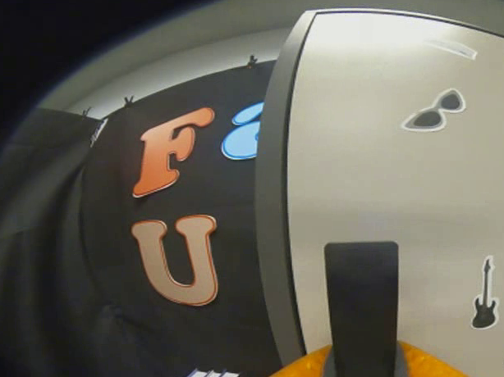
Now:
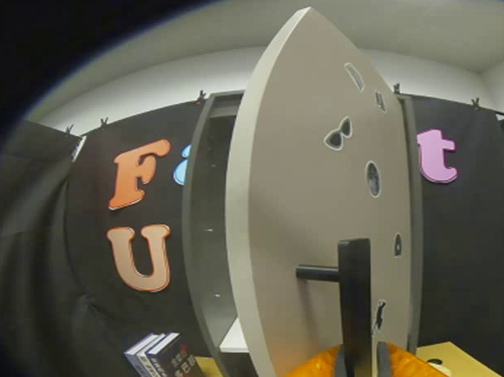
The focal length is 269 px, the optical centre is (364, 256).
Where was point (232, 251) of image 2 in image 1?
moved
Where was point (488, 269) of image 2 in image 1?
out of view
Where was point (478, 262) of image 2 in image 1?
out of view
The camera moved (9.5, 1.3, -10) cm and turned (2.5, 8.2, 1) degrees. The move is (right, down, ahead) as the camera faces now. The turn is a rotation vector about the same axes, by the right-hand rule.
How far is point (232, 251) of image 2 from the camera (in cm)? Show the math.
Match in image 1: it moved, so can't triangulate
Estimated depth ≈ 10.6 cm
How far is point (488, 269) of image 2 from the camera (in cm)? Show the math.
Match in image 1: out of view, so can't triangulate
Estimated depth ≈ 107.8 cm
